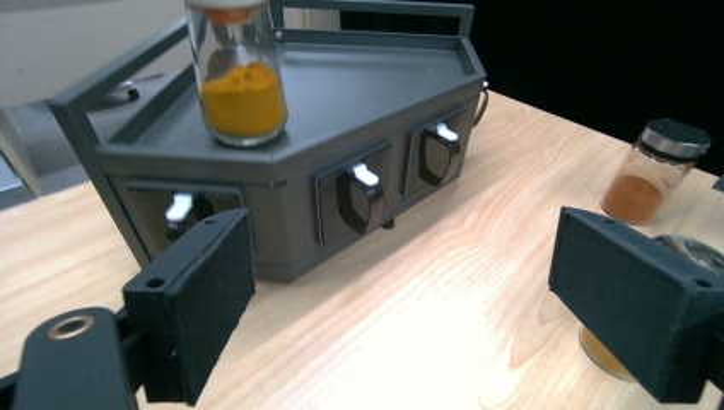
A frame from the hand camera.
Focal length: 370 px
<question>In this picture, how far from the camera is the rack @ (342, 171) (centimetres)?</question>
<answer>30.2cm</answer>
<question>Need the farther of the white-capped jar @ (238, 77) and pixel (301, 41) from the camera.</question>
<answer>pixel (301, 41)</answer>
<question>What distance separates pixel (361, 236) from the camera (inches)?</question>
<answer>15.7in</answer>
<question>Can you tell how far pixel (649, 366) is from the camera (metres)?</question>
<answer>0.071m</answer>
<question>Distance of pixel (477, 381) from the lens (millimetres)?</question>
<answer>288mm</answer>
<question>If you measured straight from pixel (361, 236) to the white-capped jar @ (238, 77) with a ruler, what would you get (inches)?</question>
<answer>8.0in</answer>
